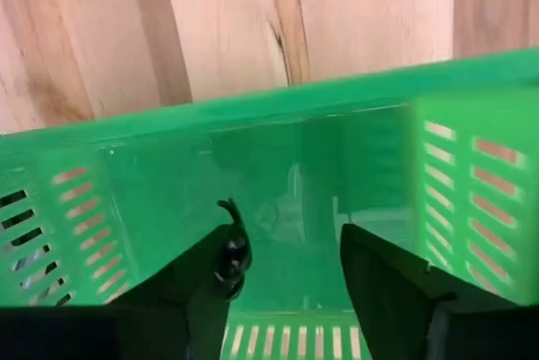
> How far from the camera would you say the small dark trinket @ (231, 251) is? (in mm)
About 93 millimeters.
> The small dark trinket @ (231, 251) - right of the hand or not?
No.
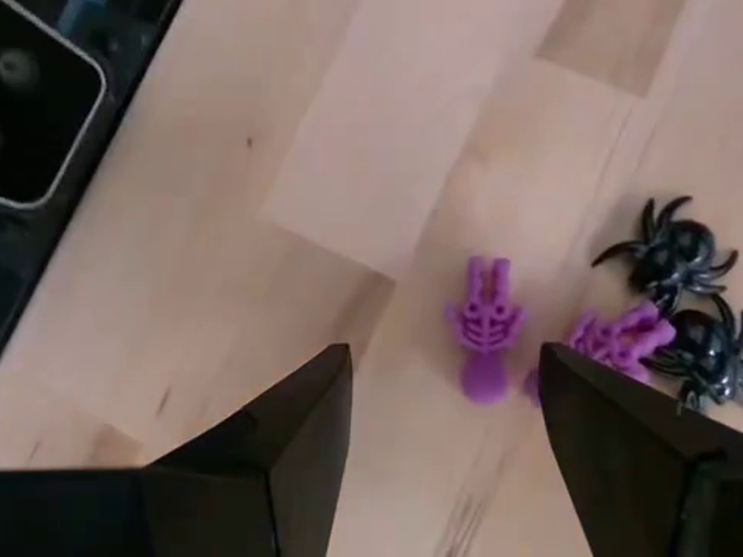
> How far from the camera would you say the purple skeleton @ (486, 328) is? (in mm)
About 123 millimeters.
